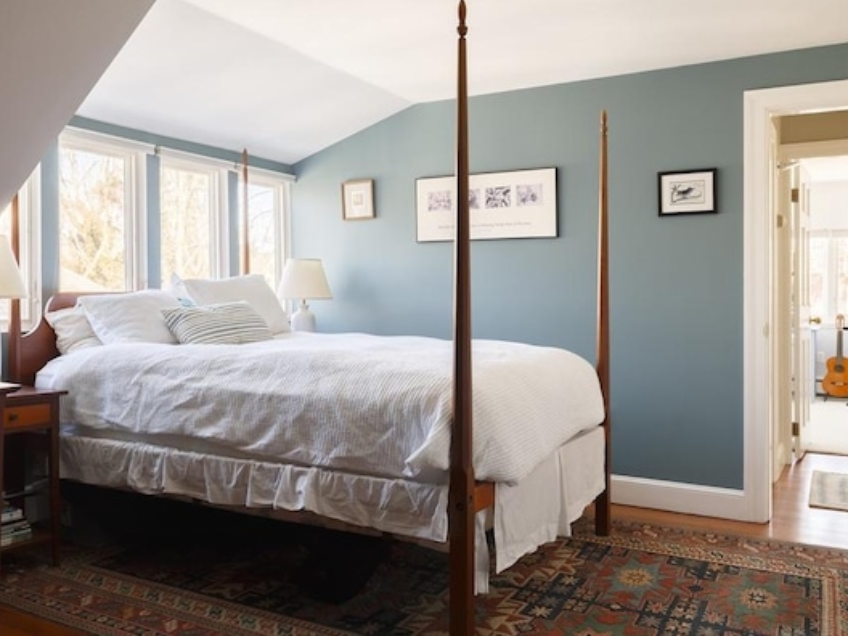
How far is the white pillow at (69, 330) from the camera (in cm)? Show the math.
Opposite edges: (63, 308), (79, 348)
Real size ≈ 20.4 cm
Size in the image = sqrt((79 - 63)^2 + (348 - 308)^2) = 43 px
Focal length ≈ 800 px
Distance from the camera = focal length * real size / size in the image = 800 * 20.4 / 43 = 379.5 cm
